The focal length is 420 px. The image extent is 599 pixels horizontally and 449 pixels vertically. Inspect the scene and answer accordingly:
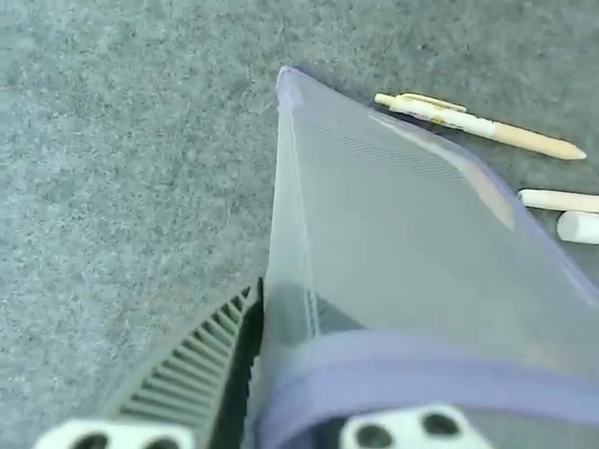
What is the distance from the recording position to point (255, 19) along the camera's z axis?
0.251 meters

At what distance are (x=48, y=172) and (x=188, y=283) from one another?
0.101 meters

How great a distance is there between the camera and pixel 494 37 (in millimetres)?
270

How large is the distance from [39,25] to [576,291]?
349 millimetres

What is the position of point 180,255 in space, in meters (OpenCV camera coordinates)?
(-0.070, 0.018, 0.251)

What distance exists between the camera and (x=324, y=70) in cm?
25.7

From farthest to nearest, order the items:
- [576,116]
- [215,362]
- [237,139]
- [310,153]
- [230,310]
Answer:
[576,116], [237,139], [310,153], [230,310], [215,362]

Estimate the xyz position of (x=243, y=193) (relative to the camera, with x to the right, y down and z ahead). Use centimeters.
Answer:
(-3.2, -1.9, 25.4)

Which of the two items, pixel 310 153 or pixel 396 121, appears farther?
pixel 396 121

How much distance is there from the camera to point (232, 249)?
254 mm

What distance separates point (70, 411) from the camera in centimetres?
24.7

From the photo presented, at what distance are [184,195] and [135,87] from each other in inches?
2.65

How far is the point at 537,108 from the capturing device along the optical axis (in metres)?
0.274

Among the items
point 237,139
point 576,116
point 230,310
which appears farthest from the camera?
point 576,116

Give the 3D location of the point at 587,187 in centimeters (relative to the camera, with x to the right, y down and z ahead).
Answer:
(19.2, -2.5, 28.1)

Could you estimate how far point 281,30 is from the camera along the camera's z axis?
9.97 inches

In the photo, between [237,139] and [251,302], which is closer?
[251,302]

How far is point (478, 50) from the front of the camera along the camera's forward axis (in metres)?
0.269

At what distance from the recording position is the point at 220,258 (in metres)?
0.254

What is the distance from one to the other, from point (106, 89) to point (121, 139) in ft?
0.097

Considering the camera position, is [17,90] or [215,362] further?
[17,90]

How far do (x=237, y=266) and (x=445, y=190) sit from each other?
5.19 inches

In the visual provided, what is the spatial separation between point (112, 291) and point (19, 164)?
0.088 metres
